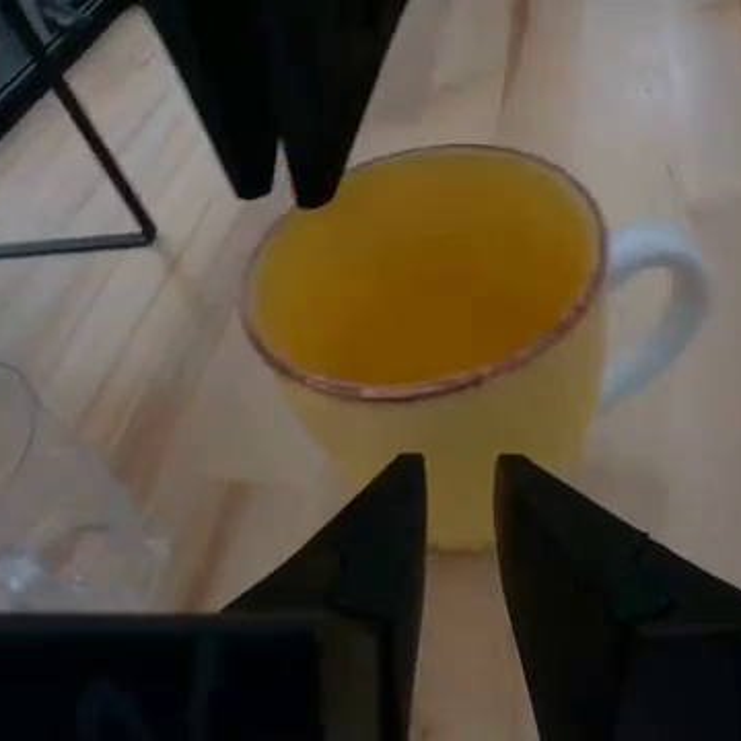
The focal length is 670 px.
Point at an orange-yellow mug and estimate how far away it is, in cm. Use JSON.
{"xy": [427, 297], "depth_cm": 19.1}
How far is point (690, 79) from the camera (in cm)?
36.5
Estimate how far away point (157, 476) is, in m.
0.266
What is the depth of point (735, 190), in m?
0.300
